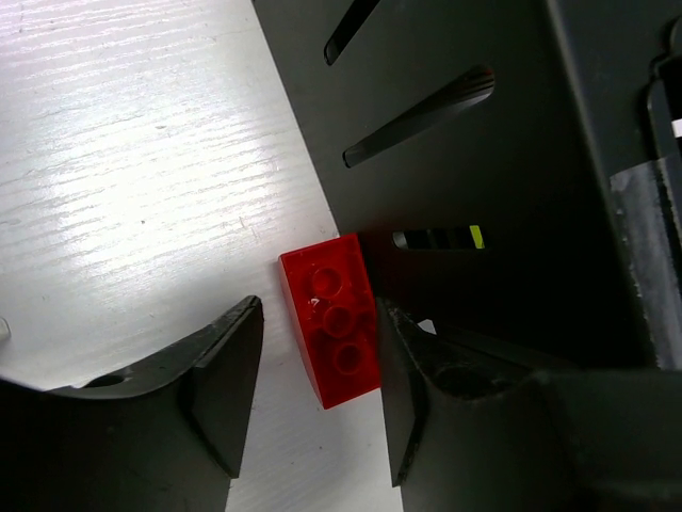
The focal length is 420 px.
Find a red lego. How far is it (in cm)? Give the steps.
Position in the image: (330, 299)
Opposite edges: (315, 245), (357, 396)
Span in pixels = sqrt((357 - 315)^2 + (396 - 245)^2) = 157 px
Physical span: about 6.3 cm
Depth = focal length * physical span / span in pixels = 420 * 6.3 / 157 = 16.9 cm
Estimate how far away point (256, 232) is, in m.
0.176
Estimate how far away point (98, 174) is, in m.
0.157
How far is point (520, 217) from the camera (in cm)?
8.3
